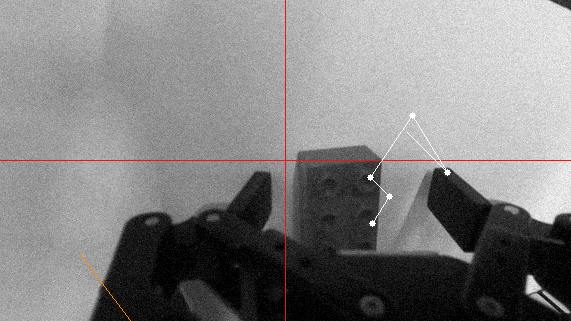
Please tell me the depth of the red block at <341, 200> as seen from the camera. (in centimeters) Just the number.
14.4
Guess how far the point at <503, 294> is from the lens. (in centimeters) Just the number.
7.1
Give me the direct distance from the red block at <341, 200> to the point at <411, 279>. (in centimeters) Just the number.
6.0
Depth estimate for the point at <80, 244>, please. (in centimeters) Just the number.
16.8
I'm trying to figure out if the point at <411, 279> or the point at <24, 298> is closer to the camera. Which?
point at <411, 279>
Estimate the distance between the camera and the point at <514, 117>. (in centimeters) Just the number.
17.0
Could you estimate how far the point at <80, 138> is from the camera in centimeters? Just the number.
14.9
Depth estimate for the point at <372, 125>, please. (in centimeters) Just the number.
16.1
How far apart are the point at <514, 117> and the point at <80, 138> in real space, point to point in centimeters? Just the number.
21.3
